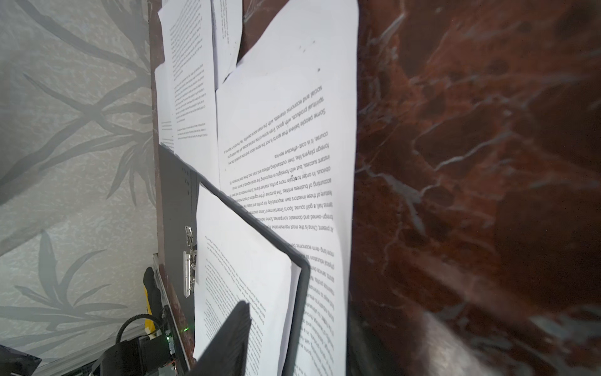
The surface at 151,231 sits 718 mm from the camera.
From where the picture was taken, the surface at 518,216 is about 68 mm away.
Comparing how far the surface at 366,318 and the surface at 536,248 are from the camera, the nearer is the surface at 536,248.
